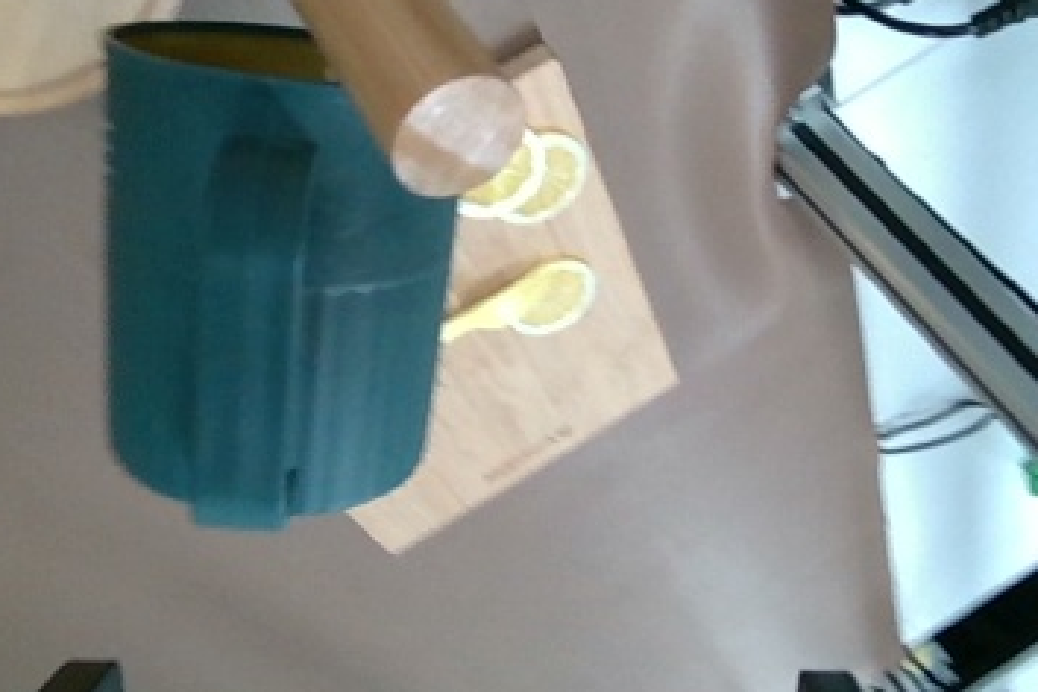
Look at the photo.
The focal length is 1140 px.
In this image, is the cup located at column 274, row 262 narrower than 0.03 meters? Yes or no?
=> No.
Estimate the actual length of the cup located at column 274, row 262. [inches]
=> 3.9
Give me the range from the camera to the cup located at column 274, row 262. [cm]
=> 20.0
